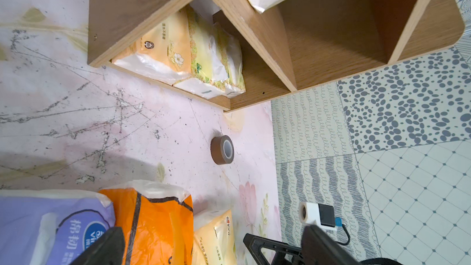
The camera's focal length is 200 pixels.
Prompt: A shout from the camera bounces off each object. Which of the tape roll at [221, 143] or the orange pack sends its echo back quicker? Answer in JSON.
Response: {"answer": "the orange pack"}

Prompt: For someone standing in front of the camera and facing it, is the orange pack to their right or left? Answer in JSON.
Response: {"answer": "right"}

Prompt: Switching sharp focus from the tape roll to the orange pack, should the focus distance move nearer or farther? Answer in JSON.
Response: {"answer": "nearer"}

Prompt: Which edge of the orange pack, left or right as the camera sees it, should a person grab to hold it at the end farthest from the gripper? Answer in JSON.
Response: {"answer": "left"}

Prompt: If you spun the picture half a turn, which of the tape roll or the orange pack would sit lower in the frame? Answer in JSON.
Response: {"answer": "the tape roll"}

